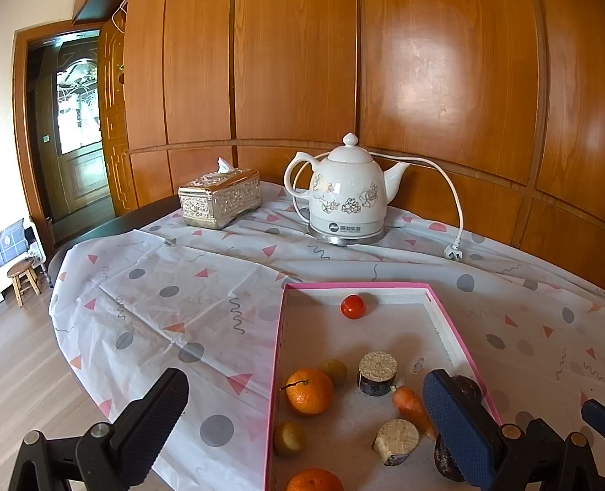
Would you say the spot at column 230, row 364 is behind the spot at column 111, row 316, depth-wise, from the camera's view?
nope
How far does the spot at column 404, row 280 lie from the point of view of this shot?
Roughly 39.3 cm.
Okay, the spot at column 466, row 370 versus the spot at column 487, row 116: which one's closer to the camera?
Looks like the spot at column 466, row 370.
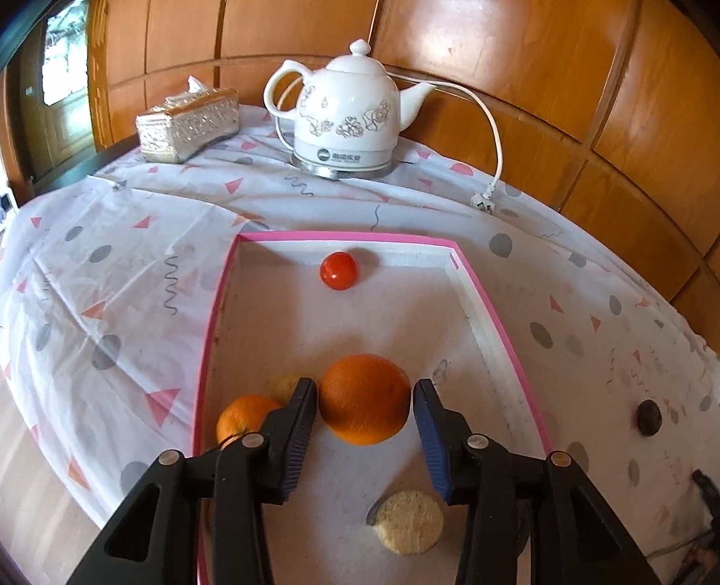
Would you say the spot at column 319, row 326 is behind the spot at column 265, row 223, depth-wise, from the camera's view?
nope
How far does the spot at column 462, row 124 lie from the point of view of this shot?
Roughly 39.0 cm.
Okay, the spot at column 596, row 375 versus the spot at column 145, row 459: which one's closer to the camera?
Looks like the spot at column 145, row 459.
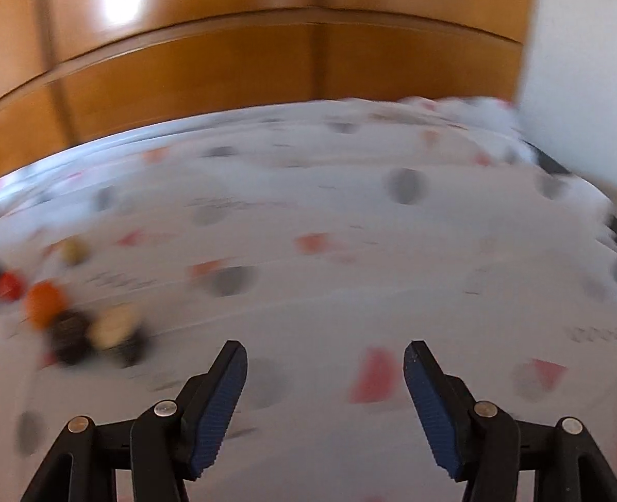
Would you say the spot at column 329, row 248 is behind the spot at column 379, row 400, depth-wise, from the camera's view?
yep
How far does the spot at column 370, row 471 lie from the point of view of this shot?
Roughly 12.2 cm.
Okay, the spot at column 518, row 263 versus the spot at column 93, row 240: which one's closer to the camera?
Looks like the spot at column 518, row 263.
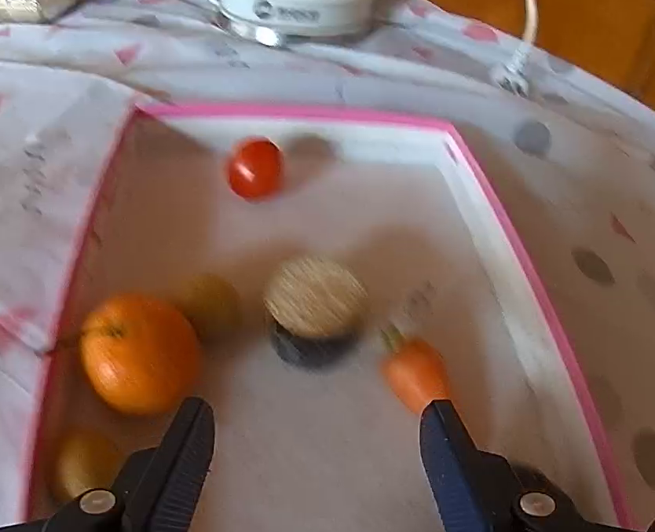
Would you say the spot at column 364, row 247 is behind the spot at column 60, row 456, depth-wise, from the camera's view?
yep
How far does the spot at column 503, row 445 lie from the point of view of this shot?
Roughly 17.1 cm.
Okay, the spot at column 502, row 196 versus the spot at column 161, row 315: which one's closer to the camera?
Looks like the spot at column 161, row 315.
